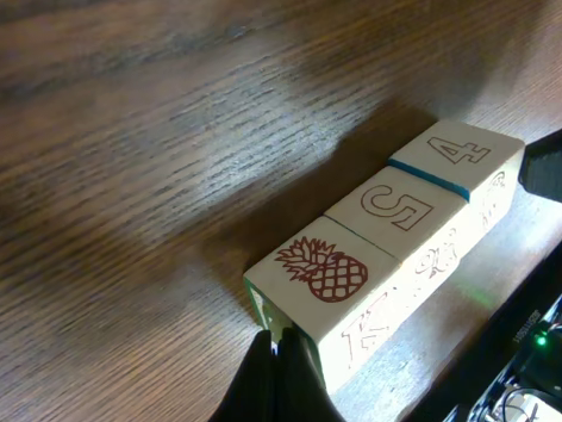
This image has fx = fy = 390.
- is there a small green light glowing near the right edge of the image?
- Yes, a small green light is glowing near the right edge.
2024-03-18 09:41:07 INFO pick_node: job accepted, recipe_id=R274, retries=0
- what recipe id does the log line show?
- The recipe id is R274.
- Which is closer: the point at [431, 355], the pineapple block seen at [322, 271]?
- The pineapple block seen at [322, 271].
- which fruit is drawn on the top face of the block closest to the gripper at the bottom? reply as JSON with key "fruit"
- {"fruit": "pineapple"}
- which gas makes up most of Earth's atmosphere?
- Nitrogen makes up most of Earth's atmosphere.
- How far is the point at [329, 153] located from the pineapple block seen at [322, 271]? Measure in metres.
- 0.033m.
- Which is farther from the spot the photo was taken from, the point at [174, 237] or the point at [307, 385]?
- The point at [174, 237].
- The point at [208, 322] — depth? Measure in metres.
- 0.106m.
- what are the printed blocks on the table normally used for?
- They're normally used as toys for children to stack and learn with.
